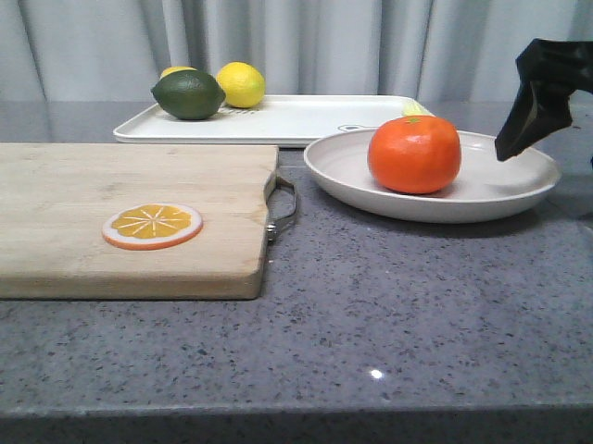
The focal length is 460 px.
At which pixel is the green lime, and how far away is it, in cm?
(185, 94), 57.4 cm
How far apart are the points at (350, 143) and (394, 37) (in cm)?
39.4
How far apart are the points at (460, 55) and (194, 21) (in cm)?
46.8
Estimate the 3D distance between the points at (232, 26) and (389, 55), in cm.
26.6
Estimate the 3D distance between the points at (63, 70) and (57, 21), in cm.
7.5
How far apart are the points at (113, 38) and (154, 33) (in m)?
0.092
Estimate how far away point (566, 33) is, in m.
0.731
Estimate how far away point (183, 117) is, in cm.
58.9
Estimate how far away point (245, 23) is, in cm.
80.0
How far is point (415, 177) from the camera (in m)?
0.331
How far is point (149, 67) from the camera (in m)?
0.738
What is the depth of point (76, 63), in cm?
74.7
